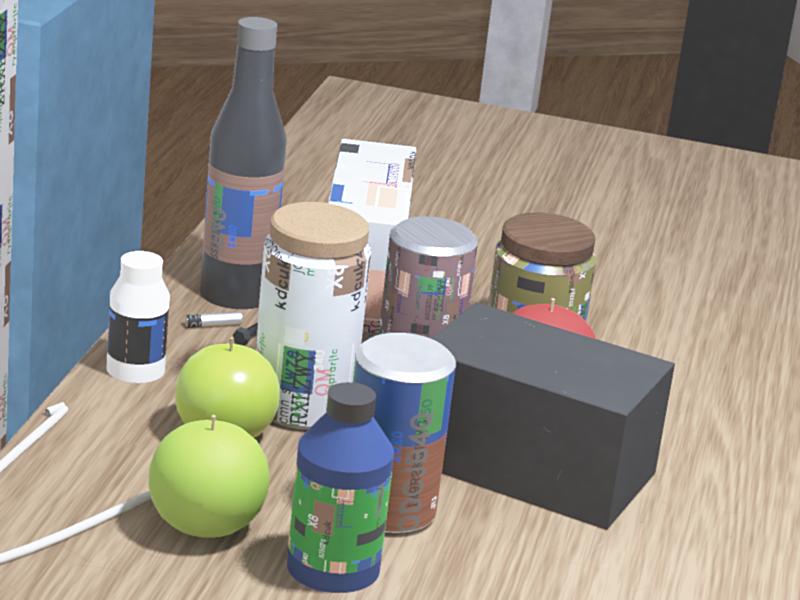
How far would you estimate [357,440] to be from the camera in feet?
4.261

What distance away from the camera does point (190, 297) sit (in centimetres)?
169.8

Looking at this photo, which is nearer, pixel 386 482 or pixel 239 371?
pixel 386 482

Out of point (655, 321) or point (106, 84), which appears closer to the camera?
point (655, 321)

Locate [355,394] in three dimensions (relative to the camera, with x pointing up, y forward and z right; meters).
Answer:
(-0.059, 1.305, -0.028)

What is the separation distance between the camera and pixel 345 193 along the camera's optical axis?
5.505ft

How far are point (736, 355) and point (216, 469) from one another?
54.2cm

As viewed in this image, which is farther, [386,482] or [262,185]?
[262,185]

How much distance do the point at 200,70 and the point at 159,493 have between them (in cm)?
343.0

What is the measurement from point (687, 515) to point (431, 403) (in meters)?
0.225

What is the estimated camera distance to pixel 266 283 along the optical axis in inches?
58.53

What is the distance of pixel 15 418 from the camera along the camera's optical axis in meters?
2.799

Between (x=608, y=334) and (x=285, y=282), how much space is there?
0.355 meters

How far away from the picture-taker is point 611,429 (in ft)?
4.615

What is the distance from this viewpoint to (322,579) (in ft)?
4.359

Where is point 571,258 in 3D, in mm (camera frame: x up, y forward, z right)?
(32, 1613, 132)

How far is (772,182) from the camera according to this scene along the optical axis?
207.0 cm
